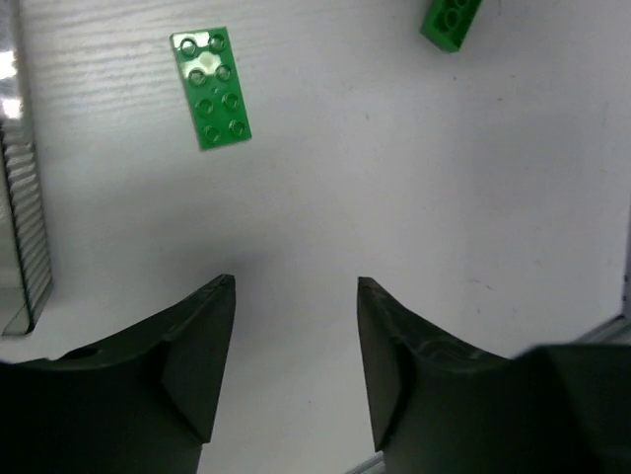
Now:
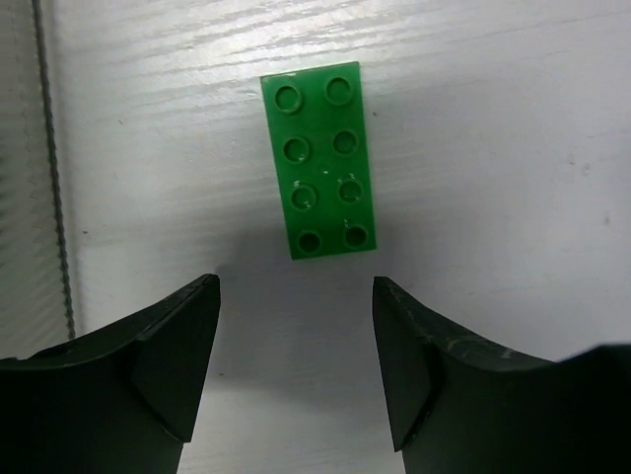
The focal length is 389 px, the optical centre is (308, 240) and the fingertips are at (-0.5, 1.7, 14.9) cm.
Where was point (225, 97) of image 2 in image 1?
[146, 49]
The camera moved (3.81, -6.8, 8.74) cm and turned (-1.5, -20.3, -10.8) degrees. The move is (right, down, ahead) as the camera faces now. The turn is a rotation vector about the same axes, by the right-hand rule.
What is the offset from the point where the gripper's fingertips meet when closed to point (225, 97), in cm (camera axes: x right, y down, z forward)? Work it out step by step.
Same point in image 1: (146, 49)
Lens distortion: small
Without the rotation = (146, 49) rotated by (1.5, 20.3, 10.8) degrees = (327, 35)
Shift in x = 327 − 225 = 102 px
Pixels from centre = 327 − 308 = 19 px
Depth = (focal length × move right − pixels from centre × move ahead) / shift = (389 × 3.81 − 19 × 8.74) / 102 = (1482.09 − 166.06) / 102 = 1316.03 / 102 = 12.9 cm
Right of the camera = (x − centre x) × depth / focal length = (225 − 308) × 12.9 / 389 = -2.8 cm
Down from the camera = (y − centre y) × depth / focal length = (97 − 240) × 12.9 / 389 = -4.7 cm
From the fingertips = (right, down, depth) − fingertips = (-2.8, -4.7, 12.9) − (-0.5, 1.7, 14.9) = (-2.3, -6.4, -2.0) cm
Would the fingertips close on that exact spot? no
